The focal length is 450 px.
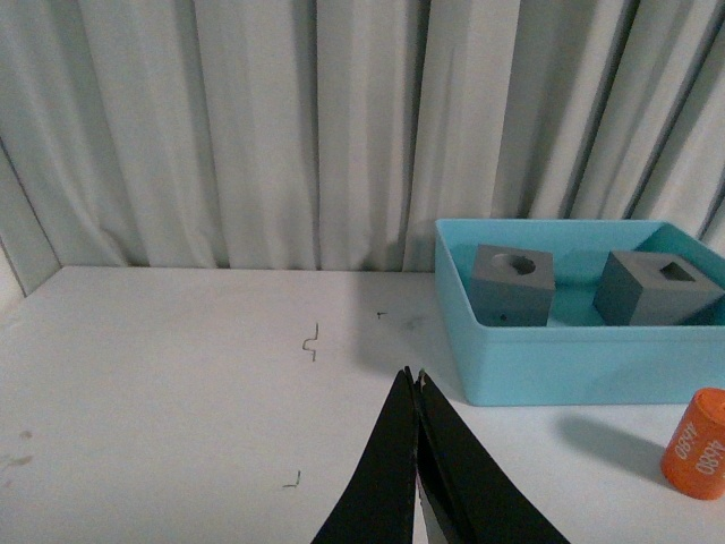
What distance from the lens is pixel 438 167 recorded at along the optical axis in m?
0.564

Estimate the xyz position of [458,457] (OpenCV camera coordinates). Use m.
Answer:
(0.015, 0.028, 0.072)

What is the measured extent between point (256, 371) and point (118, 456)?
5.87 inches

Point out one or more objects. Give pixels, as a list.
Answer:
- box (578,360)

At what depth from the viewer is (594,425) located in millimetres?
429

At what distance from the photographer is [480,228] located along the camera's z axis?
59.2 centimetres

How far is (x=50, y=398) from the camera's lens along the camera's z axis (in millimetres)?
450

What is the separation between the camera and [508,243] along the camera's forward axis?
603mm

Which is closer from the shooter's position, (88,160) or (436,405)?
(436,405)

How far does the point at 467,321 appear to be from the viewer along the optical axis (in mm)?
419

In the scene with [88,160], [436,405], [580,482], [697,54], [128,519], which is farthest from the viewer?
[88,160]

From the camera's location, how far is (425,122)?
534mm

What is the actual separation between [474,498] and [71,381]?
52.3 centimetres

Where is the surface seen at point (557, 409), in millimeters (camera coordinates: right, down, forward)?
(195, 130, 447)

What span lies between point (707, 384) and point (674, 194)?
0.933ft

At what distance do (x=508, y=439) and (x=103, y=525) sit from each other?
342 mm

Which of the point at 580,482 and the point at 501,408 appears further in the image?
the point at 501,408

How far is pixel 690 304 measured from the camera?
494mm
